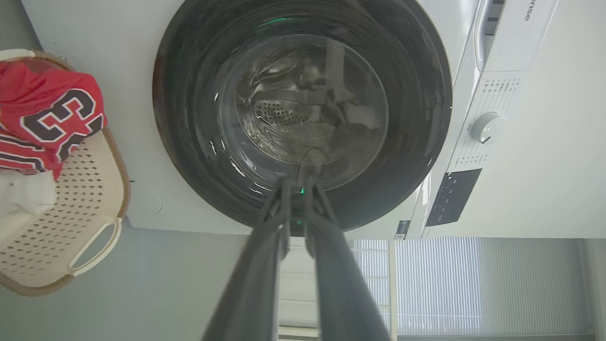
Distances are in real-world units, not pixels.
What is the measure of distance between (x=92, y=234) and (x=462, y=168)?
2.307ft

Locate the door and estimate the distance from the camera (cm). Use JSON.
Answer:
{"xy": [301, 109], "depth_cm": 48.0}

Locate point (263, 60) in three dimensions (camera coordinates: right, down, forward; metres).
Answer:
(-0.069, -0.190, 0.425)

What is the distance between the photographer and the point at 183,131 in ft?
1.439

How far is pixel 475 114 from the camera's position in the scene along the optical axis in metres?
0.429

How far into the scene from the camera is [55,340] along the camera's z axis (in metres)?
0.468

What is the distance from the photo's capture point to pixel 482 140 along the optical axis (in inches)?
17.49

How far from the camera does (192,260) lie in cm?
102.2

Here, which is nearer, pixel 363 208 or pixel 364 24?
pixel 364 24

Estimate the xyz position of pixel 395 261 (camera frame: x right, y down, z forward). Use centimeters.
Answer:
(65.4, 64.2, 174.2)

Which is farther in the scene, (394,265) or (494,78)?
(394,265)

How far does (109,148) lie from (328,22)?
0.428 meters

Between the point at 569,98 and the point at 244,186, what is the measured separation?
63.6 cm

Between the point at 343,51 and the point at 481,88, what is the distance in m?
0.242

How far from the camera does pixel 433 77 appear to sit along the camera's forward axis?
36.3 cm

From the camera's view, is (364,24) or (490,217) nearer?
(364,24)

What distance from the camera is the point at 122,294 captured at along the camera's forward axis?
654mm

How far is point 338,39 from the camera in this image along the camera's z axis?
1.228ft
